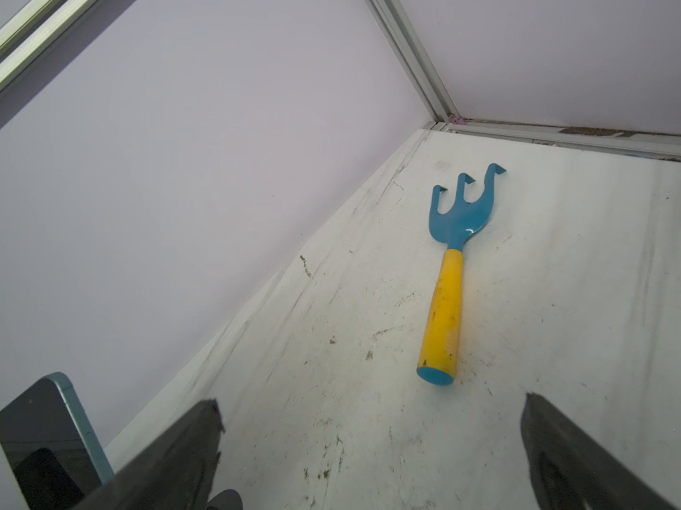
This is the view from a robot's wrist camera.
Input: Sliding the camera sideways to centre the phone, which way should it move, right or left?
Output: left
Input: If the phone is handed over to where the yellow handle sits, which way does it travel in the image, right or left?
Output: right
